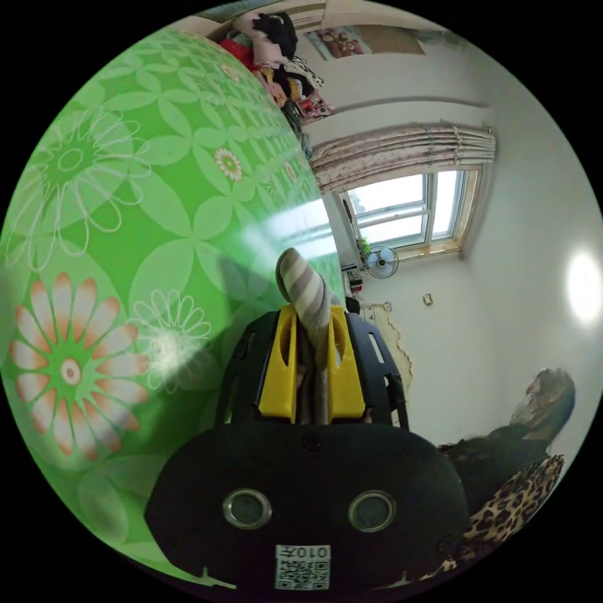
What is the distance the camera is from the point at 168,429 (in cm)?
7.3

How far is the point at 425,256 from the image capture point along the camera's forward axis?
9.245ft

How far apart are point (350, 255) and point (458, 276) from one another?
84.15 inches

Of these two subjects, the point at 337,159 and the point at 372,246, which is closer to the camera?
the point at 337,159

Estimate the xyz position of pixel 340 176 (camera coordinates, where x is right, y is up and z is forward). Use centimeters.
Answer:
(42.3, 148.2, 166.0)

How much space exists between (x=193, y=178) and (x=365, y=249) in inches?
121.58

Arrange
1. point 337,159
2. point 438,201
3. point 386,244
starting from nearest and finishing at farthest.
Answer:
point 337,159 < point 438,201 < point 386,244

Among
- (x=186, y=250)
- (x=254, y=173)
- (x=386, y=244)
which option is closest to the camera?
(x=186, y=250)

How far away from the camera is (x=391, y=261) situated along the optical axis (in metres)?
2.487

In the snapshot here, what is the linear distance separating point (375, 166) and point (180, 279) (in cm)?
226.6

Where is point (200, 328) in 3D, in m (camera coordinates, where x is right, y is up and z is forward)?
(-0.073, -0.015, 0.115)

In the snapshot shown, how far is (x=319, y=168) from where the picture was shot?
1.544 metres

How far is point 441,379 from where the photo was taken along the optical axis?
2.165 m

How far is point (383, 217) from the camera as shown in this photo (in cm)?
258.5

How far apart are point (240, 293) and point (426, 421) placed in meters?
3.286

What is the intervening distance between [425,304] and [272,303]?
329.6 cm

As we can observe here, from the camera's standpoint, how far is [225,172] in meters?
0.154

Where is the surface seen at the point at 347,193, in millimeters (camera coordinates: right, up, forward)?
(620, 1595, 2140)

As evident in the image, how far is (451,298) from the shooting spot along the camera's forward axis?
8.092 feet

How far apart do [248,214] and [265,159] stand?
0.172 metres

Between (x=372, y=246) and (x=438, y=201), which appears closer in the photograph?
(x=438, y=201)

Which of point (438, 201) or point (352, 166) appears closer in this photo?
point (352, 166)

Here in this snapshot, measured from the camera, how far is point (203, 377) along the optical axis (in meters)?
0.108
